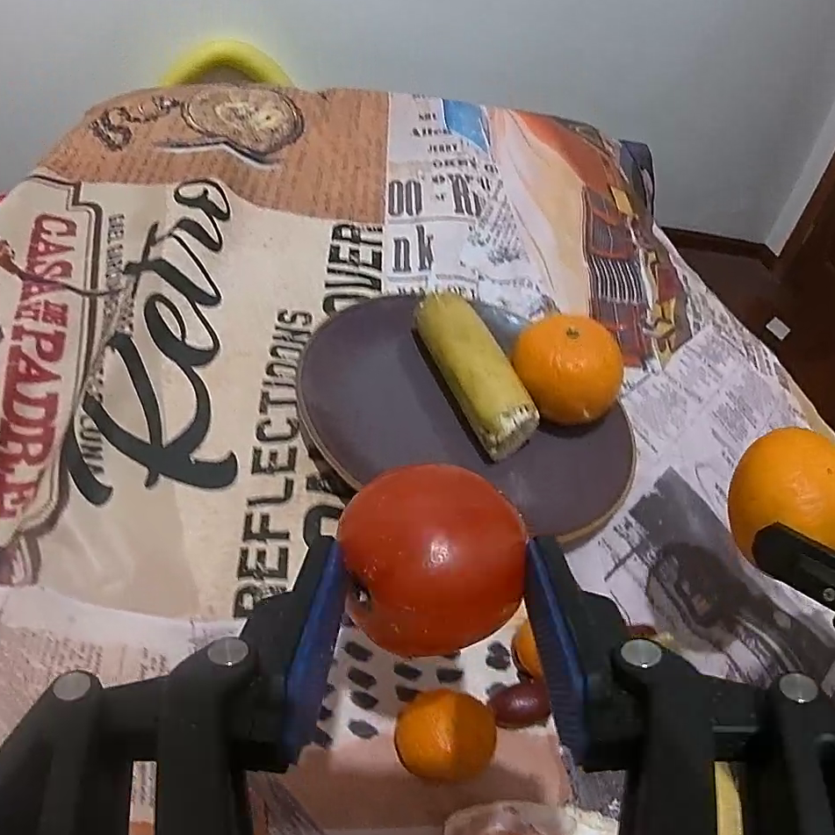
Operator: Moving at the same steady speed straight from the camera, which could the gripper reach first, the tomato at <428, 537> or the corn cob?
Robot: the tomato
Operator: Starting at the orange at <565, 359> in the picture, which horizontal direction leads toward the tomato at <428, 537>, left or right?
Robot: left
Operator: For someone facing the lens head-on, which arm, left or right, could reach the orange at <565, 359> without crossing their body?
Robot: left
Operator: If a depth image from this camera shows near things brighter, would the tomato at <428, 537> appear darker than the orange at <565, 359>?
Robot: no
